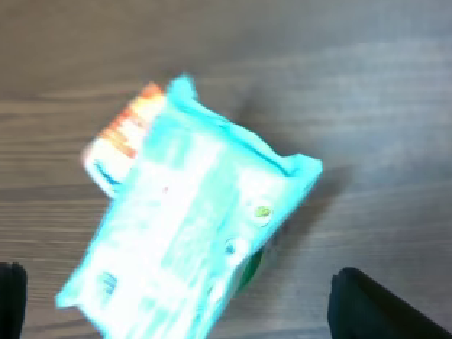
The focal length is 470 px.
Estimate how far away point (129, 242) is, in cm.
21.6
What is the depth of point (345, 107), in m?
0.28
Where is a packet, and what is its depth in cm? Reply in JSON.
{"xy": [210, 191], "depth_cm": 20.1}
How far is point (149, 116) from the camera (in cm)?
30.4
